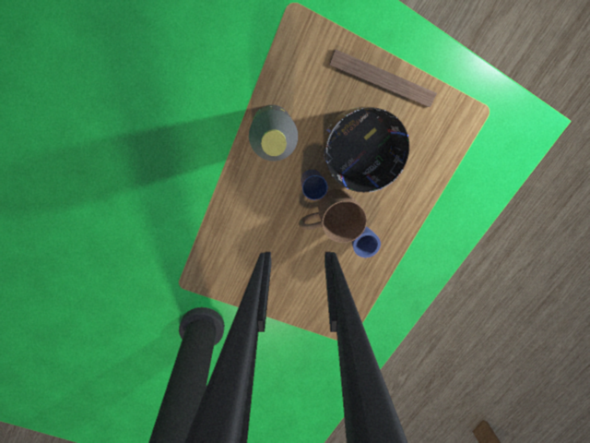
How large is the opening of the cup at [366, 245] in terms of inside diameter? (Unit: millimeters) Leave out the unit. 39
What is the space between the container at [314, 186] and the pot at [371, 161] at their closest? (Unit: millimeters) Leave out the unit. 15
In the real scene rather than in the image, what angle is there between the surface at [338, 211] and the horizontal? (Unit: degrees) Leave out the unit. 0
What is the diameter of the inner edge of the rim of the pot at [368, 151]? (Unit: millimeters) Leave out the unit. 129
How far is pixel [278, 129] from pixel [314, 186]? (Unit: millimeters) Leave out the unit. 210
